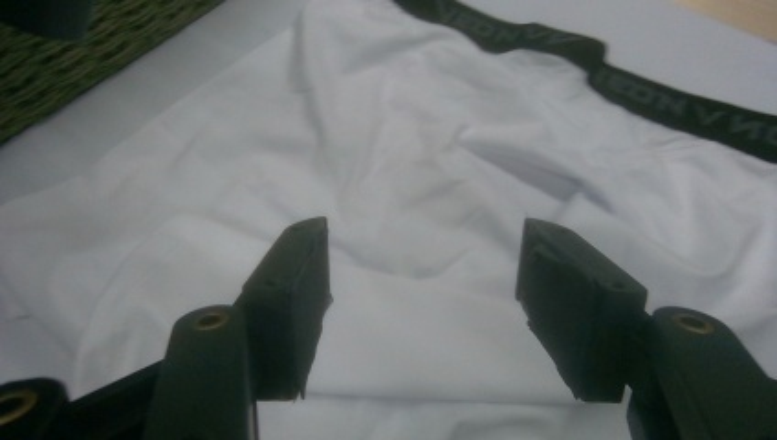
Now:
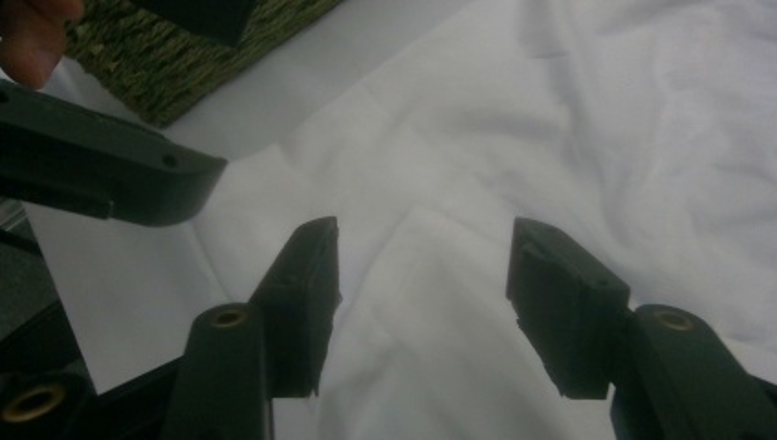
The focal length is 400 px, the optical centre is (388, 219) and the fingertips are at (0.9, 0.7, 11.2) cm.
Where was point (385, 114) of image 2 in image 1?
[178, 144]
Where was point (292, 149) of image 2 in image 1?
[94, 179]
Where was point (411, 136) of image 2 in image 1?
[197, 160]
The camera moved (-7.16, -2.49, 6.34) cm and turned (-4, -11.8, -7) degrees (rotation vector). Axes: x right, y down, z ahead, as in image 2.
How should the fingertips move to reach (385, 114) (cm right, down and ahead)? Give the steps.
Same point in image 1: (178, 144)
Lens distortion: small
With the camera's turn undone = (178, 144) rotated by (4, 11.8, 7) degrees = (283, 103)
Disparity in x = 283 - 385 = -102 px
Pixels from centre = 283 - 388 = -105 px
Depth = (focal length * move right - pixels from centre * move ahead) / disparity = (400 * (-7.16) - (-105) * 6.34) / (-102) = (-2864 - (-665.7)) / (-102) = -2198.3 / (-102) = 21.6 cm
Right of the camera = (x - centre x) * depth / focal length = (385 - 388) * 21.6 / 400 = -0.2 cm
Down from the camera = (y - centre y) * depth / focal length = (114 - 219) * 21.6 / 400 = -5.7 cm
From the fingertips = (right, down, depth) - fingertips = (-0.2, -5.7, 21.6) - (0.9, 0.7, 11.2) = (-1.1, -6.4, 10.4) cm
Would the fingertips close on that exact spot? no
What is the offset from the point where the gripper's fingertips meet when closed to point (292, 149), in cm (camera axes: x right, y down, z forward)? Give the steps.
Same point in image 1: (94, 179)
Lens distortion: small
With the camera's turn undone = (94, 179) rotated by (4, 11.8, 7) degrees = (211, 129)
Disparity in x = 211 - 292 = -81 px
Pixels from centre = 211 - 388 = -177 px
Depth = (focal length * move right - pixels from centre * move ahead) / disparity = (400 * (-7.16) - (-177) * 6.34) / (-81) = (-2864 - (-1122.18)) / (-81) = -1741.82 / (-81) = 21.5 cm
Right of the camera = (x - centre x) * depth / focal length = (292 - 388) * 21.5 / 400 = -5.2 cm
Down from the camera = (y - centre y) * depth / focal length = (149 - 219) * 21.5 / 400 = -3.8 cm
From the fingertips = (right, down, depth) - fingertips = (-5.2, -3.8, 21.5) - (0.9, 0.7, 11.2) = (-6.1, -4.5, 10.3) cm
Would the fingertips close on that exact spot? no
